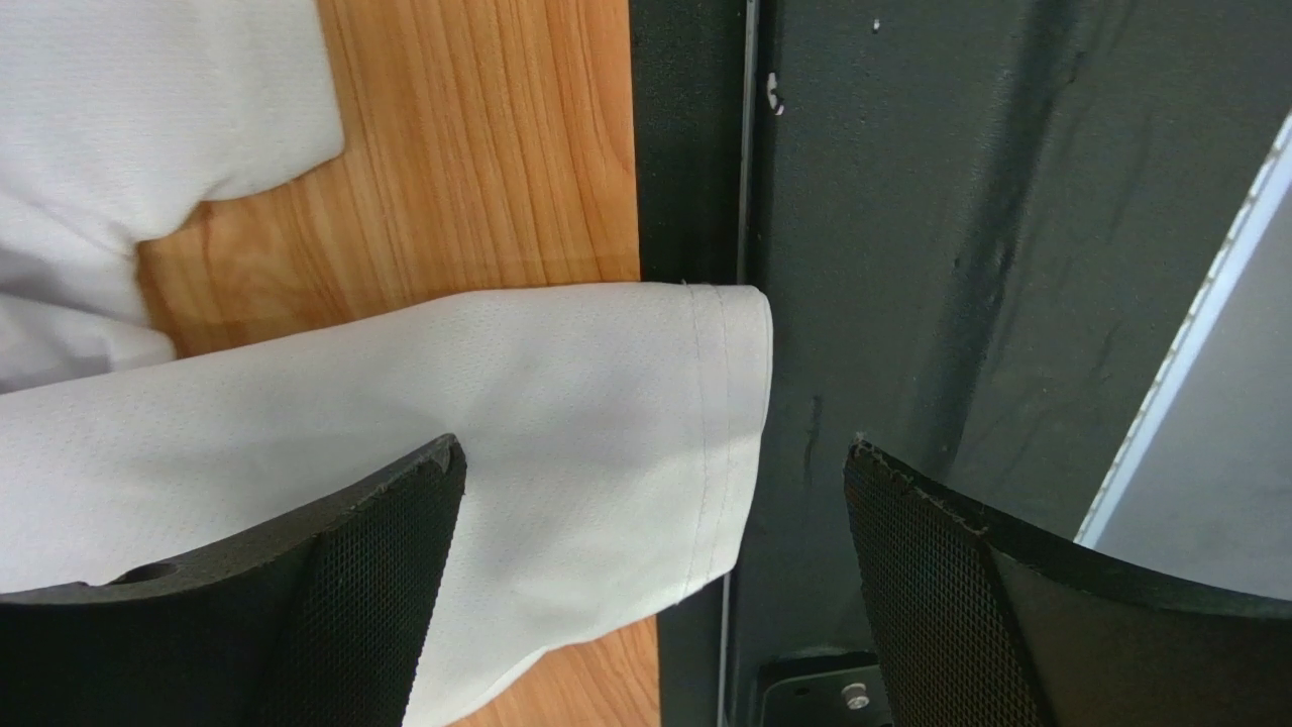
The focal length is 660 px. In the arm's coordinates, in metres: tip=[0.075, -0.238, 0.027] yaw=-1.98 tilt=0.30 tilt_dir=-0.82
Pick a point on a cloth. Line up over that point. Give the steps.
Cloth: pixel (594, 385)
Spot straight below the gripper: (647, 426)
Offset right in the image ~ -0.012 m
Offset up in the image ~ 0.012 m
Image right, in the arm's axes = (cos(yaw), sin(yaw)) = (cos(-1.98), sin(-1.98)) = (-0.398, -0.917)
Image up, in the arm's axes = (-sin(yaw), cos(yaw)) = (0.917, -0.398)
Move = offset right * image right + offset up * image up = -0.012 * (-0.398, -0.917) + 0.012 * (0.917, -0.398) = (0.016, 0.006) m
Goal = tip + move = (0.075, -0.238) + (0.016, 0.006) = (0.091, -0.232) m
Length of the move = sqrt(0.016**2 + 0.006**2) = 0.017 m
Lined up before the move (within 0.02 m)? 0.017 < 0.02, so yes
